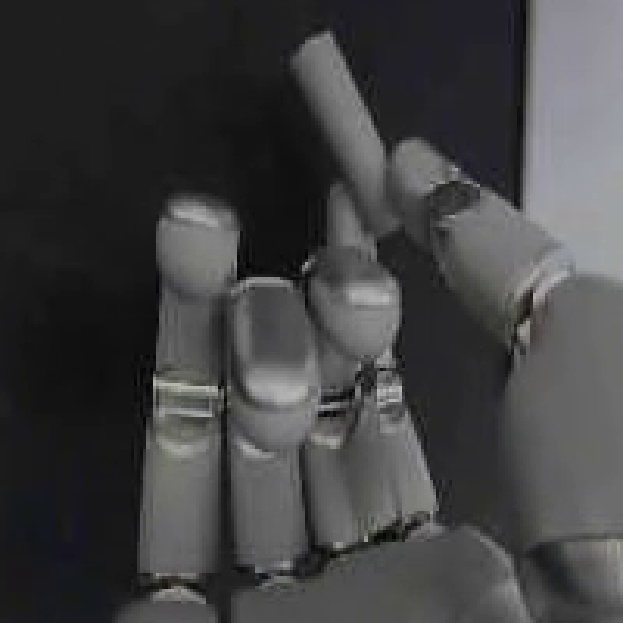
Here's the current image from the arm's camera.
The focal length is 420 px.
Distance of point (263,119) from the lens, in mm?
Roughly 136 mm
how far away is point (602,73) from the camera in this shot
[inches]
Roughly 6.8 in
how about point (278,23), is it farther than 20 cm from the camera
Nope
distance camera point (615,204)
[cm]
Roughly 21.9 cm
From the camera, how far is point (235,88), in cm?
Roughly 12.9 cm
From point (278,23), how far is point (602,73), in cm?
Roughly 17.4 cm
